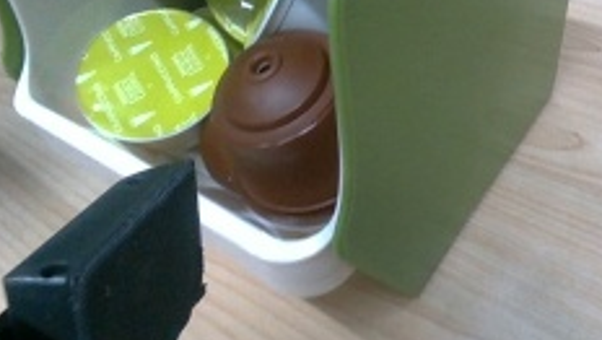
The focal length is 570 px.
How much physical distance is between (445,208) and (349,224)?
0.061 m

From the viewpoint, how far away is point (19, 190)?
0.260m

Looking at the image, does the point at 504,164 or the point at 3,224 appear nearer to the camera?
the point at 504,164

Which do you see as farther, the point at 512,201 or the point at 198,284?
the point at 512,201

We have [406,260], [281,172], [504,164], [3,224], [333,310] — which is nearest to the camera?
[281,172]

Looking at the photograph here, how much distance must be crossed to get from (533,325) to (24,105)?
177mm

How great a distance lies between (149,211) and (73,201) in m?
0.188

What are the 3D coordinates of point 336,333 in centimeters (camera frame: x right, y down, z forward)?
(1.2, 5.3, 18.4)

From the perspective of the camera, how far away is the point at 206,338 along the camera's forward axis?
0.192 metres

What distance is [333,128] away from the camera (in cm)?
13.7

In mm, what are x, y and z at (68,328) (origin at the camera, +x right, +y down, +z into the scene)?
(-25, 17, 64)

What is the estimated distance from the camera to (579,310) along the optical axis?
0.560 ft

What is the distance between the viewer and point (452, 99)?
145 mm

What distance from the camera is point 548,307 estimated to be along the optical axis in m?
0.174

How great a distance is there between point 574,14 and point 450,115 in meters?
0.175

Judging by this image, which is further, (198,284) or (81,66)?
(81,66)

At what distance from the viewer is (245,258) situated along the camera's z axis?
0.138 meters

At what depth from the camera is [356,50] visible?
0.100 meters

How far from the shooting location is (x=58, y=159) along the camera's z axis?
27.0 cm

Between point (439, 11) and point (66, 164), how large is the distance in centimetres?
20.1

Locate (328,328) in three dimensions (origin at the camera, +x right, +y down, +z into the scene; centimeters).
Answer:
(1.0, 5.2, 18.5)

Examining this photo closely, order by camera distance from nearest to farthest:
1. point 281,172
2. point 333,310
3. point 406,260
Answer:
point 281,172 → point 406,260 → point 333,310

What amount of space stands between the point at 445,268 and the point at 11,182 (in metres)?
0.193
